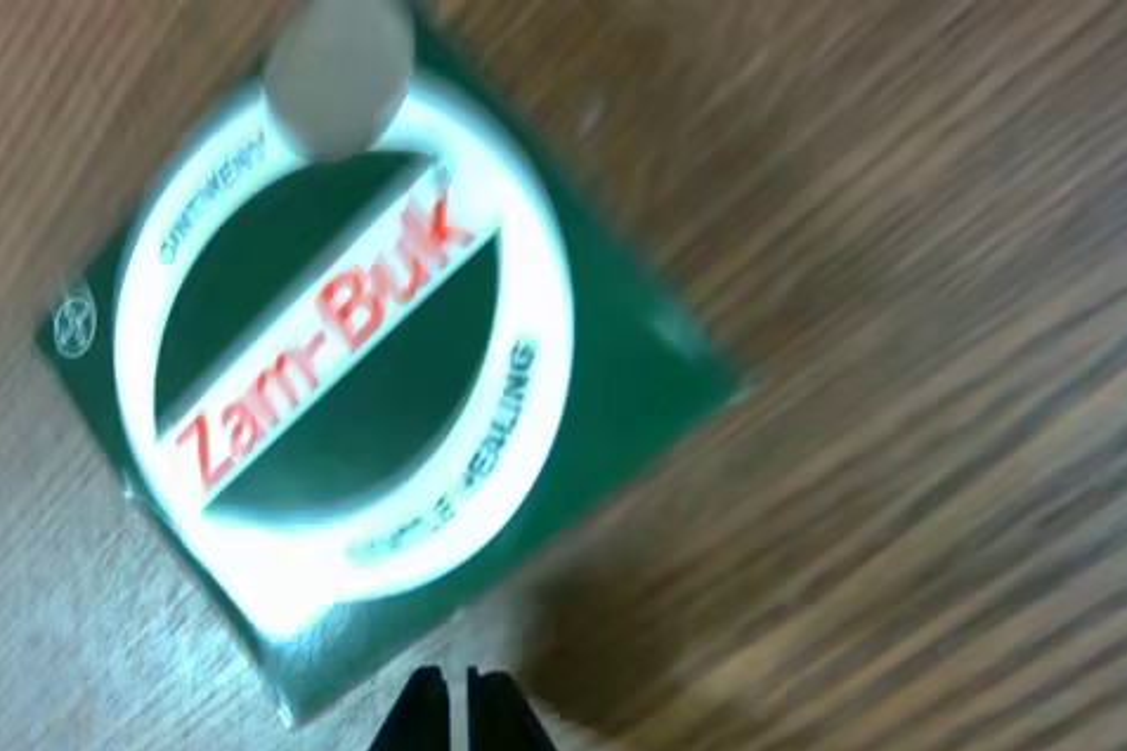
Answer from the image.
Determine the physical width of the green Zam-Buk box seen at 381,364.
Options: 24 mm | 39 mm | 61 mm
61 mm
